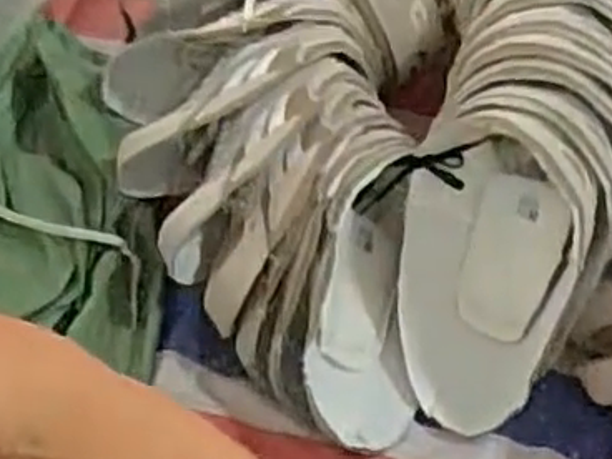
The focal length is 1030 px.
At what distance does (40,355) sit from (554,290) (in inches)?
20.44

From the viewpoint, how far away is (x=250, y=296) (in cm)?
81.5

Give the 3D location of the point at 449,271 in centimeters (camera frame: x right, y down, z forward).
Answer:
(11.9, 3.4, 84.5)

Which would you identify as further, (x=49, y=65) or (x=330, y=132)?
(x=49, y=65)

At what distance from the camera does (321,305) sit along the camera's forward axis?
793 millimetres

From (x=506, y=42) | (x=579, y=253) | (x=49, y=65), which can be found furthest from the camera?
(x=49, y=65)

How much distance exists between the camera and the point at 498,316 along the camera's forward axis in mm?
822

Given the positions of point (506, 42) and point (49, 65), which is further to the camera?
point (49, 65)

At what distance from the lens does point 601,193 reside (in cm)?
77.8

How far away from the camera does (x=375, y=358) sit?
2.766 feet

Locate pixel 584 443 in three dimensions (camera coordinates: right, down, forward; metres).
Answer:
(0.220, 0.168, 0.815)

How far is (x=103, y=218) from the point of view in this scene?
88.6 cm

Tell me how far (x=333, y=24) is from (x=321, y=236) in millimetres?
228

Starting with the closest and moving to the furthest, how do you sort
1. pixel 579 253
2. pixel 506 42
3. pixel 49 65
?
pixel 579 253
pixel 506 42
pixel 49 65

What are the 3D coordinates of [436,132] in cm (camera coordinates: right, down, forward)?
(10.6, -7.9, 82.5)

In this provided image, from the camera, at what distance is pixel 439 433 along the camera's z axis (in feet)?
2.697

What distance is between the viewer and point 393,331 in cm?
85.4

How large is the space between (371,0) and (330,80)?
12.0cm

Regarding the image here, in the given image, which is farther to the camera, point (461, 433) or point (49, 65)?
point (49, 65)

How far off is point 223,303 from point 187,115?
0.525ft

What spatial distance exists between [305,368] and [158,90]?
0.938 feet

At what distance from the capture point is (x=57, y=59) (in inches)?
37.13

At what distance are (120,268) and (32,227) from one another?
81 millimetres
